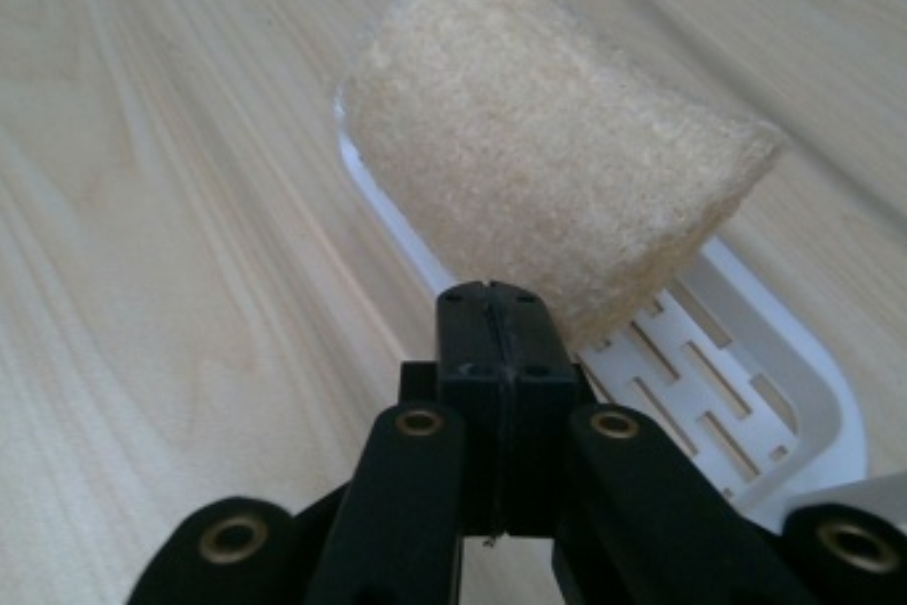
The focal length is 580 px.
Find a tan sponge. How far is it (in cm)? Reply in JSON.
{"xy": [555, 155], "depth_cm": 10.2}
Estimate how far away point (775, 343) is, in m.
0.141
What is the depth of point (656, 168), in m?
0.096
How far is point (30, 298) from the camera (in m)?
0.154
